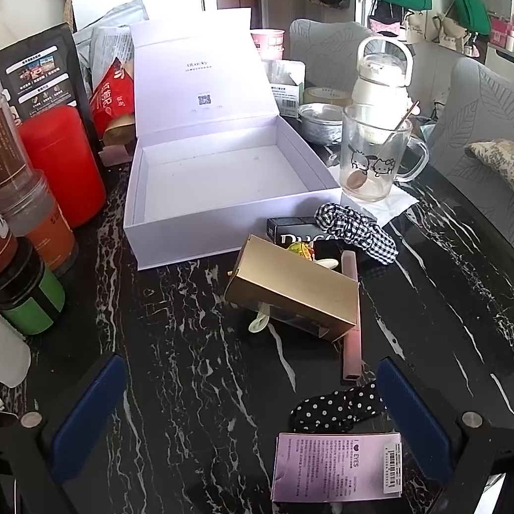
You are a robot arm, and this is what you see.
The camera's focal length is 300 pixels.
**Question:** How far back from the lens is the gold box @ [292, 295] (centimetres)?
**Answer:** 21.4 cm

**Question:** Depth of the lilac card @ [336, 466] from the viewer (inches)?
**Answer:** 6.4 in

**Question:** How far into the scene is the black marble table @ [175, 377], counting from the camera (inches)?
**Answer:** 9.1 in

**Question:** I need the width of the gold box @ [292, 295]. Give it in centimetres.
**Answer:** 5.1 cm

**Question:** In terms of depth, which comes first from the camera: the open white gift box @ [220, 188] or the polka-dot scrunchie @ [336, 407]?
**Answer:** the polka-dot scrunchie

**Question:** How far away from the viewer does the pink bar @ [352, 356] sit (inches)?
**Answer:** 8.7 in

